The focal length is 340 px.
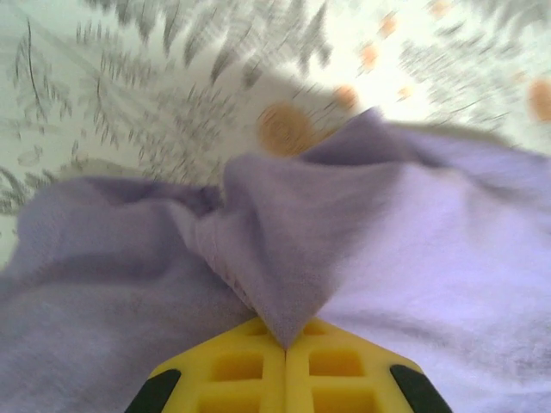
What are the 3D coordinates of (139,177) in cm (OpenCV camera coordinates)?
(-7.8, -1.7, 18.8)

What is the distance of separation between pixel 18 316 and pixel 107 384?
0.159 ft

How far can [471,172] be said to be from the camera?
25.0 cm

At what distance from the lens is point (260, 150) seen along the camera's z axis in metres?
0.217

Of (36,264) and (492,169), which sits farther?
(492,169)

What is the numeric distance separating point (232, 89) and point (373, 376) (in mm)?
191

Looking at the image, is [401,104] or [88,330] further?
[401,104]

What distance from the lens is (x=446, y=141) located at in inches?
9.96

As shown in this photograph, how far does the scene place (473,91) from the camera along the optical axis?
298 mm

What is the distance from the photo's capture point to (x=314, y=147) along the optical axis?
0.713ft

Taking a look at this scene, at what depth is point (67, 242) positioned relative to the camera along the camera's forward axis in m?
0.158

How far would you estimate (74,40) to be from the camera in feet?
0.593

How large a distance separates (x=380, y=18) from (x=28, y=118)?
25.2 cm

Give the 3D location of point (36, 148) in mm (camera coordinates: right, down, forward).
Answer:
(-125, -30, 171)

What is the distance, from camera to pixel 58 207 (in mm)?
162

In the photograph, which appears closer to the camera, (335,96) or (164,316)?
(164,316)

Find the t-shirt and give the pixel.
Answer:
(430, 250)

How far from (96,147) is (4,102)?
46 mm
